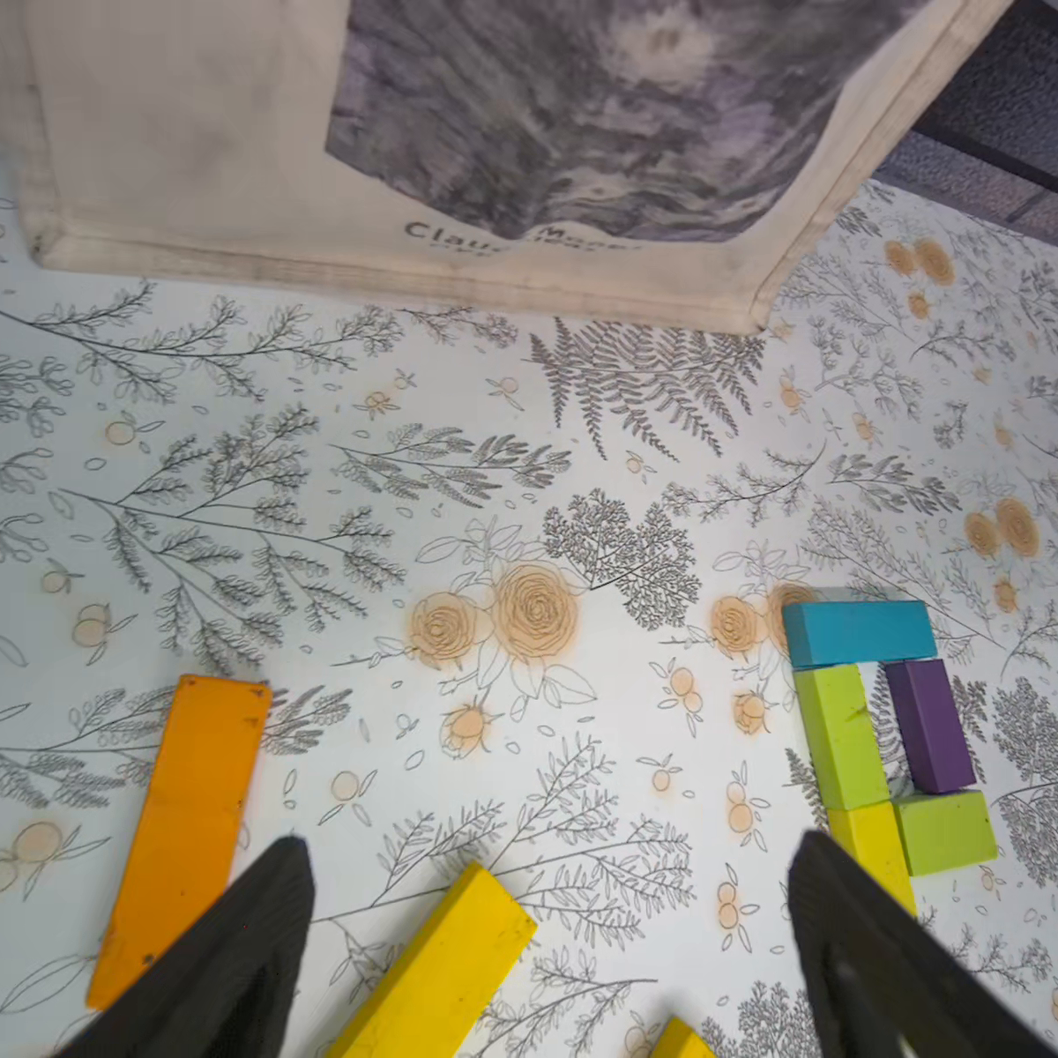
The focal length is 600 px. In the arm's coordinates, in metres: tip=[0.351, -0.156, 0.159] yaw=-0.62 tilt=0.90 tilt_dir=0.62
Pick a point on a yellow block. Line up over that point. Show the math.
Yellow block: at (419, 1016)
Going straight down, the gripper lands at: (396, 810)
Offset right in the image: about 0.010 m
Offset up in the image: about -0.057 m
Image right, in the arm's axes = (cos(yaw), sin(yaw)) = (cos(-0.62), sin(-0.62)) = (0.814, -0.581)
Image up, in the arm's axes = (-sin(yaw), cos(yaw)) = (0.581, 0.814)
Move = offset right * image right + offset up * image up = 0.010 * (0.814, -0.581) + (-0.057) * (0.581, 0.814) = (-0.025, -0.052) m
Target = tip + move = (0.351, -0.156) + (-0.025, -0.052) = (0.326, -0.208) m
Length of the move = sqrt((-0.025)^2 + (-0.052)^2) = 0.058 m
Already lined up (within 0.02 m)? 0.058 >= 0.02, so no
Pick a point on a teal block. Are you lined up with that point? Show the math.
Teal block: at (836, 633)
Going straight down, the gripper lands at: (396, 810)
Offset right in the image: about 0.211 m
Offset up in the image: about 0.073 m
Image right, in the arm's axes = (cos(yaw), sin(yaw)) = (cos(-0.62), sin(-0.62)) = (0.814, -0.581)
Image up, in the arm's axes = (-sin(yaw), cos(yaw)) = (0.581, 0.814)
Move = offset right * image right + offset up * image up = 0.211 * (0.814, -0.581) + 0.073 * (0.581, 0.814) = (0.214, -0.063) m
Target = tip + move = (0.351, -0.156) + (0.214, -0.063) = (0.565, -0.219) m
Length of the move = sqrt(0.214^2 + (-0.063)^2) = 0.223 m
Lined up (within 0.02 m)? 0.223 >= 0.02, so no
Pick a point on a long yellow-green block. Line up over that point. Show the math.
Long yellow-green block: at (847, 765)
Going straight down, the gripper lands at: (396, 810)
Offset right in the image: about 0.205 m
Offset up in the image: about 0.014 m
Image right, in the arm's axes = (cos(yaw), sin(yaw)) = (cos(-0.62), sin(-0.62)) = (0.814, -0.581)
Image up, in the arm's axes = (-sin(yaw), cos(yaw)) = (0.581, 0.814)
Move = offset right * image right + offset up * image up = 0.205 * (0.814, -0.581) + 0.014 * (0.581, 0.814) = (0.175, -0.108) m
Target = tip + move = (0.351, -0.156) + (0.175, -0.108) = (0.526, -0.264) m
Length of the move = sqrt(0.175^2 + (-0.108)^2) = 0.206 m
Already lined up (within 0.02 m)? 0.206 >= 0.02, so no
